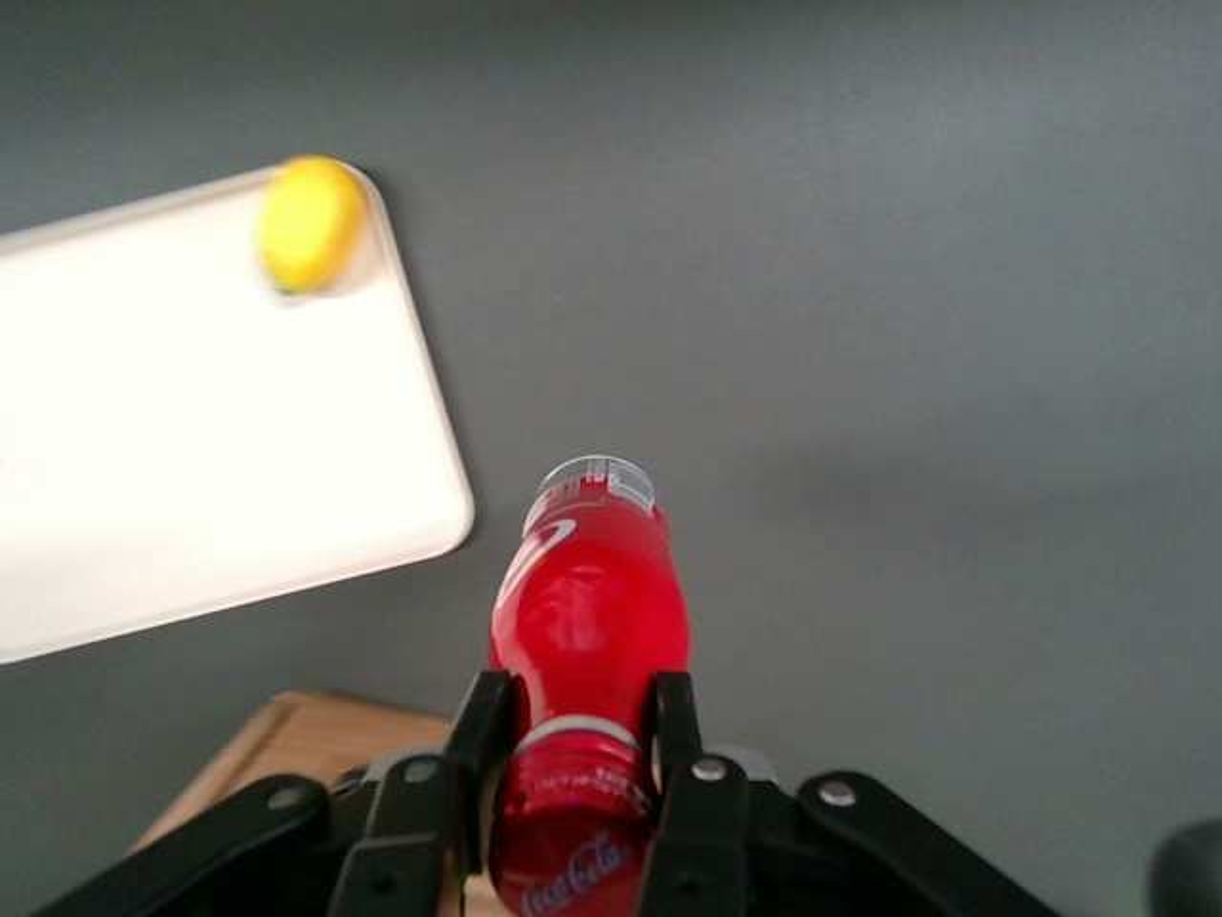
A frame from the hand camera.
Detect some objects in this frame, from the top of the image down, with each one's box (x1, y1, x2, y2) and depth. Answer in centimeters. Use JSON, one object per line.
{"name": "yellow lemon", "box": [258, 155, 367, 292], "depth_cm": 42.2}
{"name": "white tray", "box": [0, 168, 474, 663], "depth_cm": 49.0}
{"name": "wooden board", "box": [136, 690, 510, 917], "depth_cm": 48.1}

